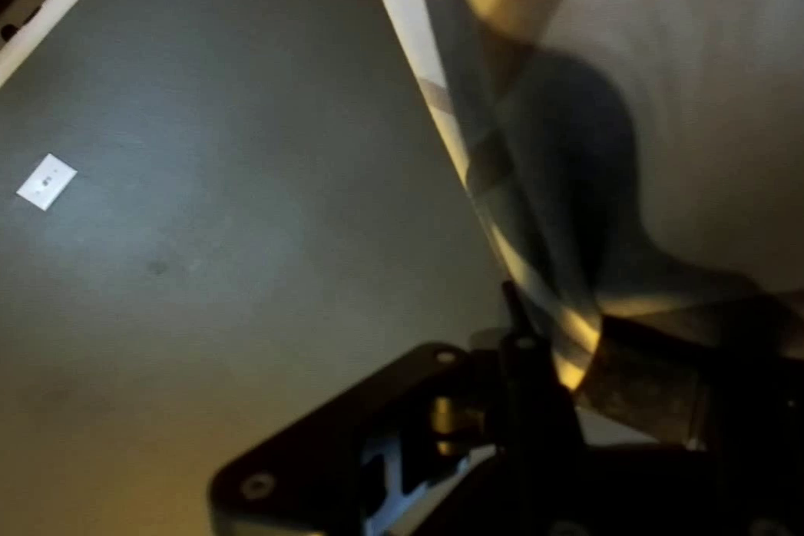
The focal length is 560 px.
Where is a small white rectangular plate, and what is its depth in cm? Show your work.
Pixel: (47, 183)
Edges: (30, 202), (63, 161)
Span in the image = √((63 - 30)² + (202 - 161)²) = 53 px
Physical span ≈ 12.2 cm
Depth = focal length · physical span / span in the image = 560 · 12.2 / 53 = 128.9 cm
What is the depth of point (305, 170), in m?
1.46
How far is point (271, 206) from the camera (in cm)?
144.5
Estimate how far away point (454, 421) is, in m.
0.12
